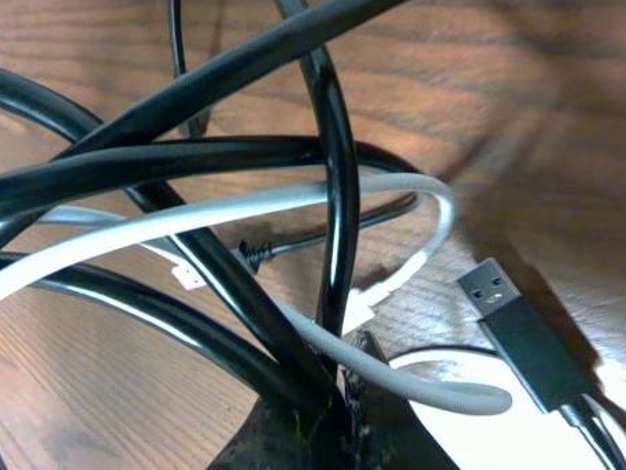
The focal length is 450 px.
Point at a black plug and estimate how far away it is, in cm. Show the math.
Pixel: (552, 376)
Opposite edges: (525, 386), (569, 354)
Apparent size = sqrt((569 - 525)^2 + (386 - 354)^2) = 54 px
Physical size: about 1.4 cm
Depth = focal length * physical size / apparent size = 450 * 1.4 / 54 = 11.7 cm
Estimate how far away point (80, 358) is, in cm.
27.8
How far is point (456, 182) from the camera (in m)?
0.13
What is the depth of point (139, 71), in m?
0.22
